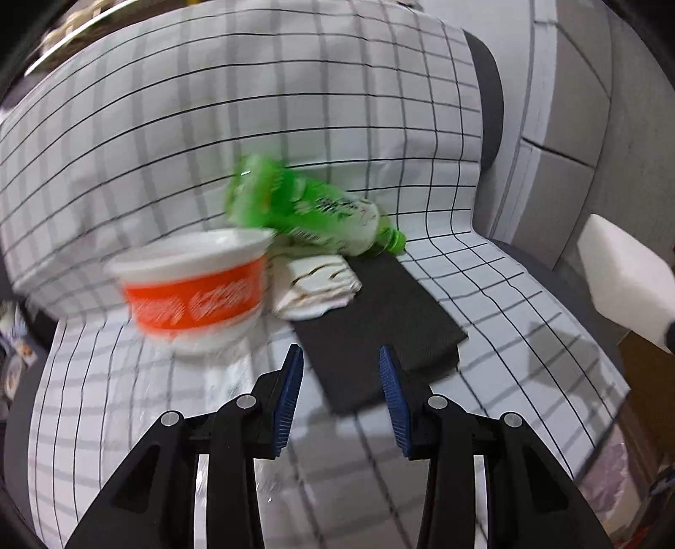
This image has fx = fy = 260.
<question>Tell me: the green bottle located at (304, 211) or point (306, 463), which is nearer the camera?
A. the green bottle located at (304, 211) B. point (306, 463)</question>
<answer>B</answer>
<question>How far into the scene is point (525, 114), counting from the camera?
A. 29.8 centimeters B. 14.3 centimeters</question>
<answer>A</answer>
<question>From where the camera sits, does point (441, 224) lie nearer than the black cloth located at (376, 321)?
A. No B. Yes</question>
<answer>A</answer>
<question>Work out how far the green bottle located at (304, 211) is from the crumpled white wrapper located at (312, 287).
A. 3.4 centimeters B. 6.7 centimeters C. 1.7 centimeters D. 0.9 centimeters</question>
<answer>B</answer>
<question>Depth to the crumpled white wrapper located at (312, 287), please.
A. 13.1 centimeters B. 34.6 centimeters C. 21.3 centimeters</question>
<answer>C</answer>
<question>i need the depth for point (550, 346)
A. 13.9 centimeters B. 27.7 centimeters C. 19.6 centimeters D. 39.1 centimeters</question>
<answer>C</answer>
